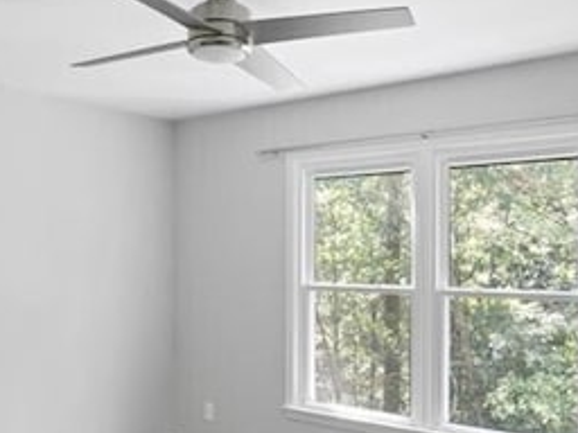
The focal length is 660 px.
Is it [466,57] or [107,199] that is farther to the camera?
[107,199]

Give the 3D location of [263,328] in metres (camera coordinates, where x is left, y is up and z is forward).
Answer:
(0.20, -0.76, 4.42)

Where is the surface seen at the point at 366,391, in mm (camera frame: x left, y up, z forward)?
(-453, -1090, 4125)

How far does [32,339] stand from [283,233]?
173 centimetres

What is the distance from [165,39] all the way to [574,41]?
1874 mm

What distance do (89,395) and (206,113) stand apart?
6.90 feet

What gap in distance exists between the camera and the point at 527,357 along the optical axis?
12.0 ft

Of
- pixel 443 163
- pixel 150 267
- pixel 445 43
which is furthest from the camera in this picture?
pixel 150 267

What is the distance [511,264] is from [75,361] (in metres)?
2.64

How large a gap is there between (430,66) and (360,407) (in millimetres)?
2035

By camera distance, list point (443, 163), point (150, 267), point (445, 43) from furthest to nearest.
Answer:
point (150, 267) > point (443, 163) > point (445, 43)

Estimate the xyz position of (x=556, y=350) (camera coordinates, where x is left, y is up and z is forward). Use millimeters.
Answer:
(-1322, -698, 3568)

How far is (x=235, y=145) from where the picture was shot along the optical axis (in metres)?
4.62

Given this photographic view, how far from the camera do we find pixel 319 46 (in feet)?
10.6

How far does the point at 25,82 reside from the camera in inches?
144

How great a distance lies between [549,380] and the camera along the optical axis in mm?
3575

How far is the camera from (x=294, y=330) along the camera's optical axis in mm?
4316

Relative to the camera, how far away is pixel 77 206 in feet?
13.6

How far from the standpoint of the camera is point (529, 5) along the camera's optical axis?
289cm

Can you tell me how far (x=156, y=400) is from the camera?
15.3 ft

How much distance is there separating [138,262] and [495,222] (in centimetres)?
232

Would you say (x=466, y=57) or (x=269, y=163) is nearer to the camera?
(x=466, y=57)
